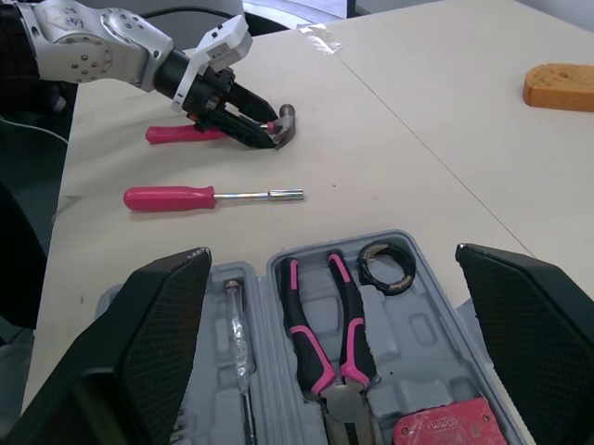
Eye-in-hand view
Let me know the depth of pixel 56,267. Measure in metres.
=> Approximately 0.327 metres.
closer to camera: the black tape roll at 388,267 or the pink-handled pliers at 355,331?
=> The pink-handled pliers.
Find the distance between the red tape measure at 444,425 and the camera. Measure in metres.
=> Approximately 0.202 metres.
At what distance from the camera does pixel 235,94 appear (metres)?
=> Approximately 0.418 metres.
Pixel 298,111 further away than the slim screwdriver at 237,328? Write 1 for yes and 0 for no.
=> 1
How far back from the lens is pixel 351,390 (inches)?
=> Approximately 8.7 inches.
